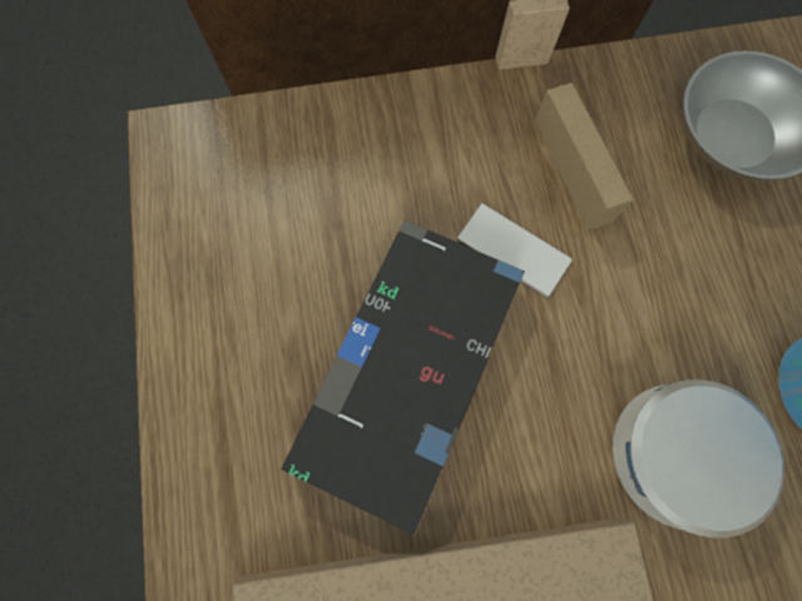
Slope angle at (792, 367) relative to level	90 deg
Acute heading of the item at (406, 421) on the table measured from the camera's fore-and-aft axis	24 deg
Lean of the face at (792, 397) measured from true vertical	0 deg
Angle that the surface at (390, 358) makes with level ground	0 deg
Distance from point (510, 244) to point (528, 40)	6 inches
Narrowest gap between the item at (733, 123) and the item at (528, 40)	4 inches
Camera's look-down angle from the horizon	75 deg
